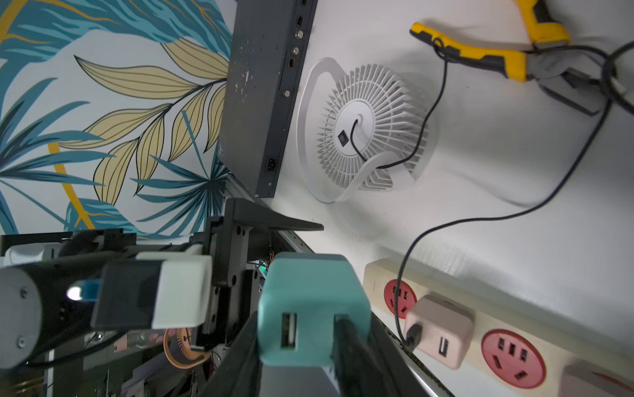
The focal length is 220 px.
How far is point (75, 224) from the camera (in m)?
0.532
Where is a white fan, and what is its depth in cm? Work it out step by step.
Location: (373, 98)
Opposite edges: (353, 70), (375, 190)
Size in pixels = sqrt((375 - 353)^2 + (190 - 70)^2) = 122 px
True size ≈ 12.7 cm
Depth = focal length * true size / size in pixels = 220 * 12.7 / 122 = 22.9 cm
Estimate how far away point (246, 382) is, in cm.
7.0
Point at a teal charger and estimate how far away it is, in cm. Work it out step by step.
Location: (313, 290)
Opposite edges: (258, 309), (371, 311)
Size in pixels = sqrt((371 - 258)^2 + (311 - 309)^2) = 113 px
True size ≈ 3.7 cm
Depth = focal length * true size / size in pixels = 220 * 3.7 / 113 = 7.2 cm
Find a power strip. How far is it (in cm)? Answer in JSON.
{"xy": [562, 349], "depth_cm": 14.9}
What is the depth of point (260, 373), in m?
0.087
